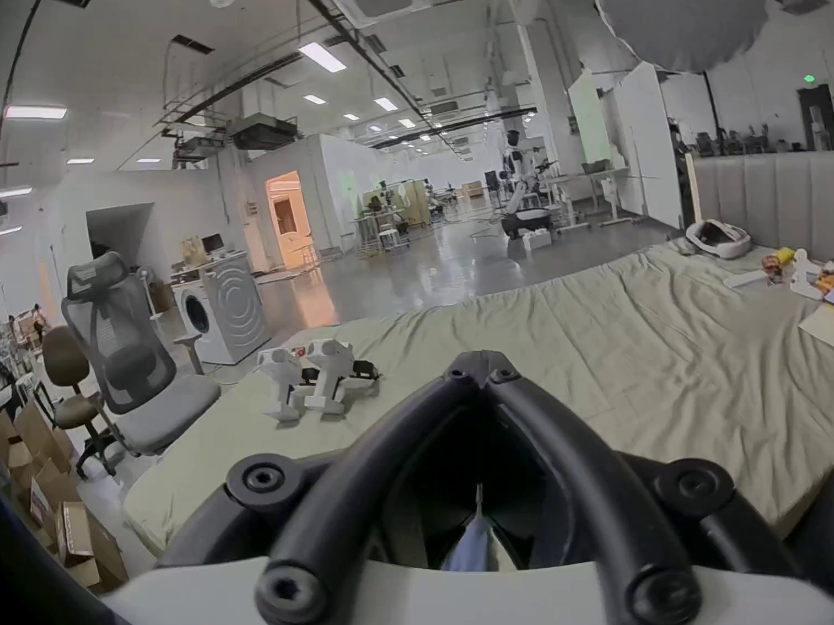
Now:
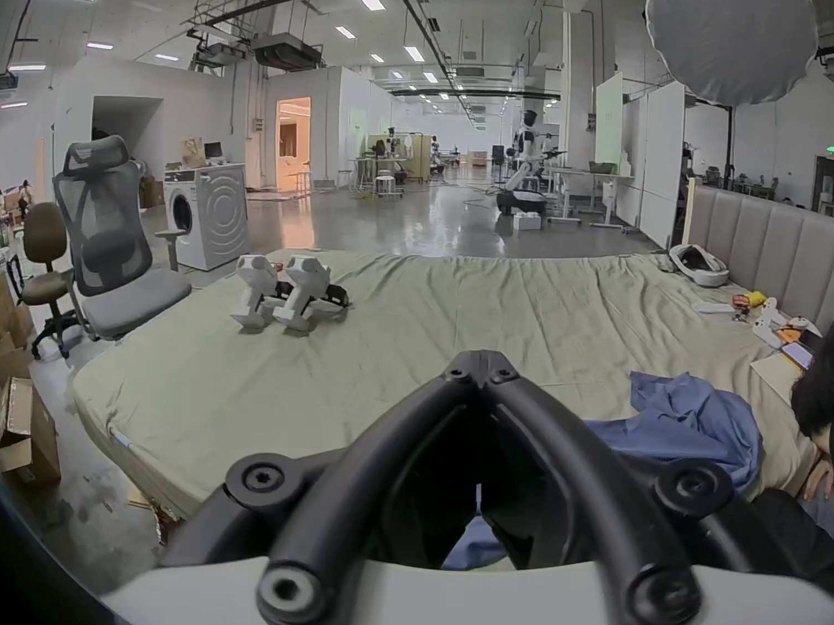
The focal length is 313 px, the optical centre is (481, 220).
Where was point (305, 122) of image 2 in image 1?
[297, 196]
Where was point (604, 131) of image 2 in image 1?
[588, 131]
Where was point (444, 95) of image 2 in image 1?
[425, 137]
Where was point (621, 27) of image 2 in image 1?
[577, 25]
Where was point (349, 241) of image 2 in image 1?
[369, 303]
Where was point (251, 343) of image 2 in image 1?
[290, 436]
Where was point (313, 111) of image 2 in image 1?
[303, 182]
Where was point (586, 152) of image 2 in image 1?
[576, 155]
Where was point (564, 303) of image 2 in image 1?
[596, 319]
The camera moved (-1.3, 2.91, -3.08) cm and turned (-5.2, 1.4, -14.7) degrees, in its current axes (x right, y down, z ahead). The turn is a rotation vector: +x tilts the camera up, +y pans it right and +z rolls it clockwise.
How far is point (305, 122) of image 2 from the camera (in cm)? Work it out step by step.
In image 1: (297, 196)
Lens distortion: too large to triangulate
Estimated depth ≈ 663.4 cm
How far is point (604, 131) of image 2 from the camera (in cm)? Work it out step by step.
In image 1: (588, 131)
Lens distortion: too large to triangulate
Estimated depth ≈ 438.7 cm
